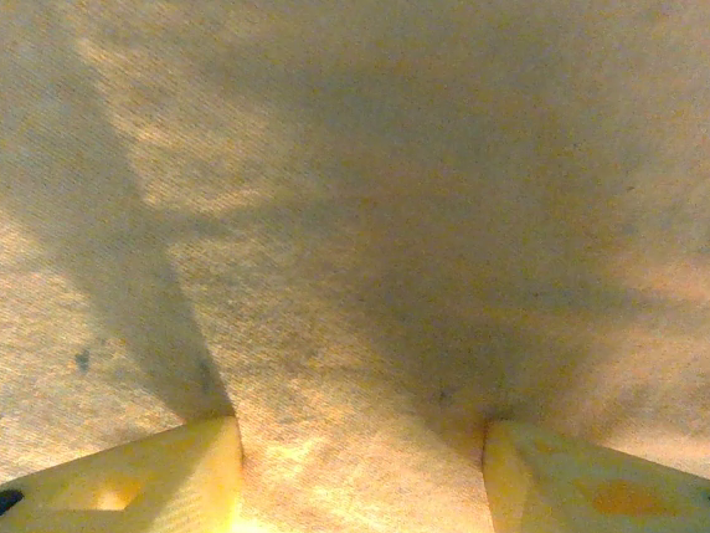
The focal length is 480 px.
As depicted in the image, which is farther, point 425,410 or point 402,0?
point 425,410

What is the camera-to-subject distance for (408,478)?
0.097 m

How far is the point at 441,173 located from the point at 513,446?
0.045 metres

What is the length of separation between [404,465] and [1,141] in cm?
9.1

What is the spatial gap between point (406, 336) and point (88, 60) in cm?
6.7

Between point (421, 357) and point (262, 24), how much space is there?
0.198 ft

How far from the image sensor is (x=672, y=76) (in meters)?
0.071

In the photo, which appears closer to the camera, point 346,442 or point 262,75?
point 262,75

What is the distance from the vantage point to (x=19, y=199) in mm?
80

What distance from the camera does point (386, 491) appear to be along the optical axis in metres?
0.098

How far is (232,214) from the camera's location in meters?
0.080

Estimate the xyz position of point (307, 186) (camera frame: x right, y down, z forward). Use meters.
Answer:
(-0.008, -0.013, 0.078)

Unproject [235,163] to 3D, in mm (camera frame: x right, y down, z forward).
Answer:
(-19, -16, 77)

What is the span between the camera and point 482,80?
0.237ft

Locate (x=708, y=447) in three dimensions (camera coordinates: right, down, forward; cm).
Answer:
(6.8, 3.5, 9.2)

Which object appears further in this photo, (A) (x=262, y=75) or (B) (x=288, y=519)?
(B) (x=288, y=519)

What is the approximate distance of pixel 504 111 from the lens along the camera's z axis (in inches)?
2.90

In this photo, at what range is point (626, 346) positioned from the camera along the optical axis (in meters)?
0.086

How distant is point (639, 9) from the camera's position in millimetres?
69

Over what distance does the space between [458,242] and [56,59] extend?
0.069 meters

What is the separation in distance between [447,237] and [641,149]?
1.29 inches
